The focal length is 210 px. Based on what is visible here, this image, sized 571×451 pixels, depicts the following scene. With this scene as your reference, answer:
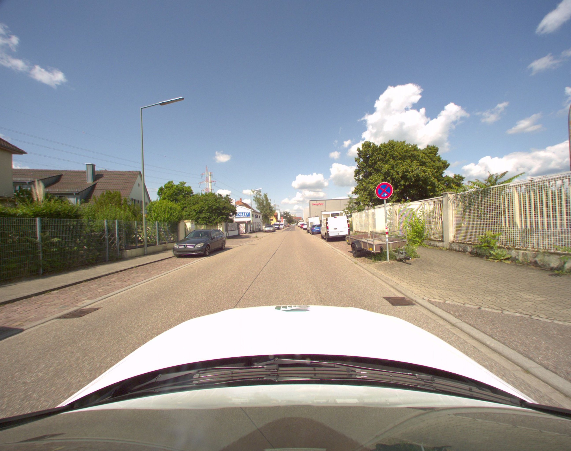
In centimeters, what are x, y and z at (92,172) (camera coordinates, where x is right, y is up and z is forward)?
(-2544, 653, 2762)

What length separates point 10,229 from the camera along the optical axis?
7516 millimetres

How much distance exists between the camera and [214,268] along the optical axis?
8.06m

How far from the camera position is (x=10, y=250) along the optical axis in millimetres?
6680

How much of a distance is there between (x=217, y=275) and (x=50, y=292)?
421 centimetres

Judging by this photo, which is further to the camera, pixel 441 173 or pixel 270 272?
pixel 441 173

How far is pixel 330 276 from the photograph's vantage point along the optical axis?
6250mm

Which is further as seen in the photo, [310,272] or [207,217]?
[207,217]

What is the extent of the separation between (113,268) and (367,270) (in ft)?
30.8

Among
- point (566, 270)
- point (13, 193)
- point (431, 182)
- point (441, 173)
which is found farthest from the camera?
point (441, 173)

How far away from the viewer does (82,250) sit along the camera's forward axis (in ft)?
28.7

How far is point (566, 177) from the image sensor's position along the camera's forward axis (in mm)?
5250

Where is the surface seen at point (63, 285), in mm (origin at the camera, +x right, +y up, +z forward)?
(-6430, -1706, 6076)

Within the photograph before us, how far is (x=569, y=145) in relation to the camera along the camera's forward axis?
8.48 metres

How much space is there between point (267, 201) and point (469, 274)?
73.4m

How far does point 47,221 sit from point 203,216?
57.0 ft

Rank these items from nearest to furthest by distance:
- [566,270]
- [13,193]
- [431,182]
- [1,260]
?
[566,270] → [1,260] → [13,193] → [431,182]

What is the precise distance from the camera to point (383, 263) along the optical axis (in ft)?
23.5

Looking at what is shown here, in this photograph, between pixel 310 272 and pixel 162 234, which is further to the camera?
pixel 162 234

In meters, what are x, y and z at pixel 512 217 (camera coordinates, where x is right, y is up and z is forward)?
(6.92, 0.22, 6.62)

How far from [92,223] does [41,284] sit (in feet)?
15.2

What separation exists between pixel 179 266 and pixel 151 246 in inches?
223

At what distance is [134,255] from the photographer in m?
11.4
